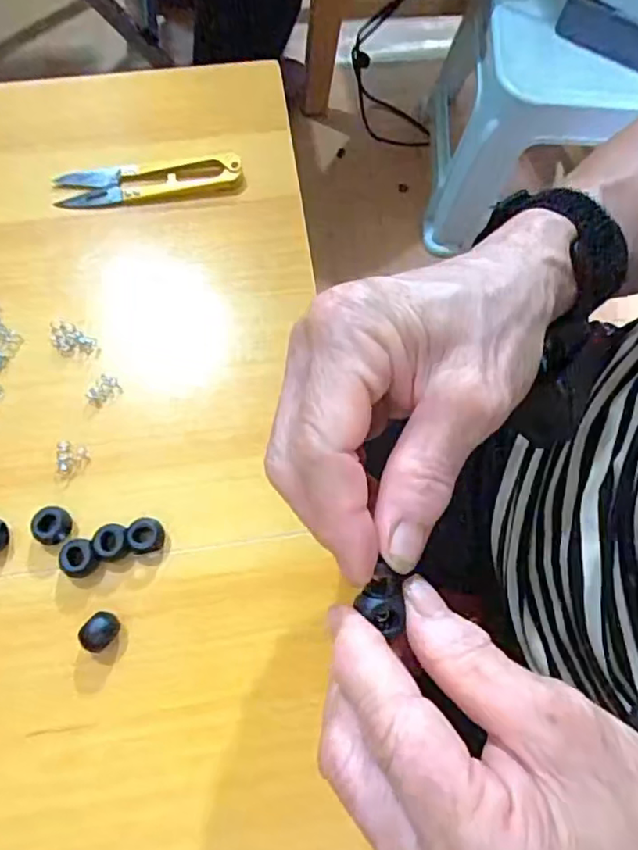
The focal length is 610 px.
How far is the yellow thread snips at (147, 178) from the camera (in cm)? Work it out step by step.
Endpoints: (54, 189), (242, 168)
Real span ≈ 11.0 cm
Span in pixels = √((242 − 54)² + (189 − 168)²) = 189 px
Depth = focal length × real span / span in pixels = 610 × 11.0 / 189 = 35.5 cm
